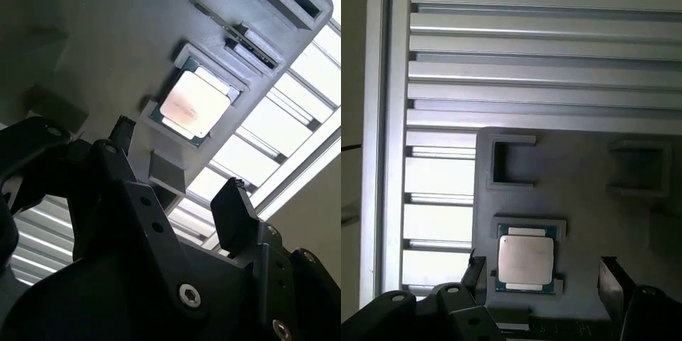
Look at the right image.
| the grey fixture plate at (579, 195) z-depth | 24cm |
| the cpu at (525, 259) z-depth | 23cm |
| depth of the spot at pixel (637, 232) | 24cm |
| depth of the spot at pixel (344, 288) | 111cm |
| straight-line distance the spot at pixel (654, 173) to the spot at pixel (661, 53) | 10cm |
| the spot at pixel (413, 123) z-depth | 25cm |
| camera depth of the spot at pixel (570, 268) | 24cm |
